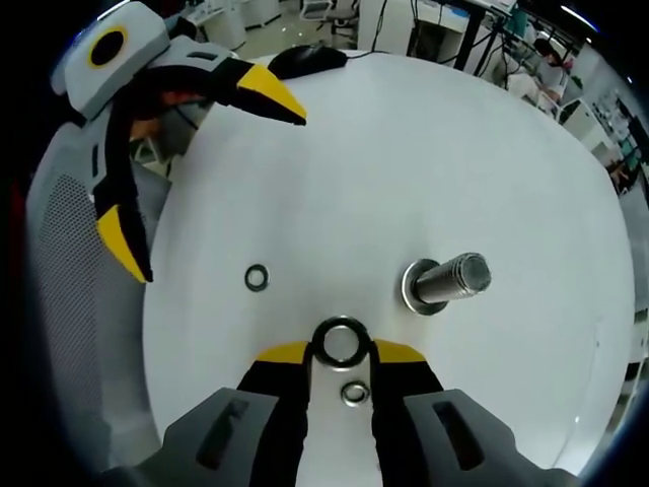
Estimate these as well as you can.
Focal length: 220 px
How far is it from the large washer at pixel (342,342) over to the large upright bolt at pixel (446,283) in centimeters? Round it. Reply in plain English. It's about 8cm.
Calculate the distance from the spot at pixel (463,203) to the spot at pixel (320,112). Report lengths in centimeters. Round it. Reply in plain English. About 16cm, straight-line.
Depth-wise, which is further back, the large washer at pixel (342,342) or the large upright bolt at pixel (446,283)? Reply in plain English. Farther: the large washer
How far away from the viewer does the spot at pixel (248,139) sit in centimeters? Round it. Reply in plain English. Close to 18cm.
